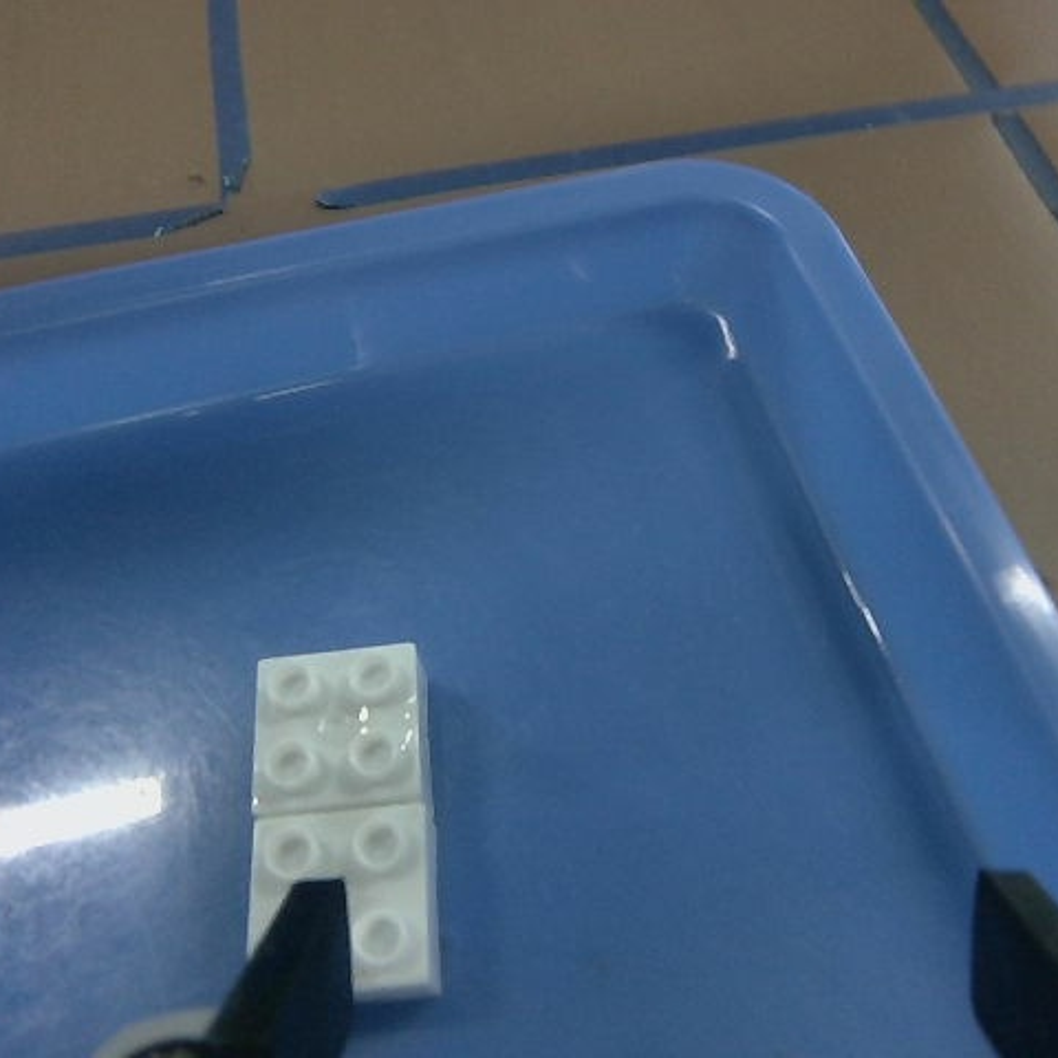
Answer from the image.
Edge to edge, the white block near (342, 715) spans 33 mm.
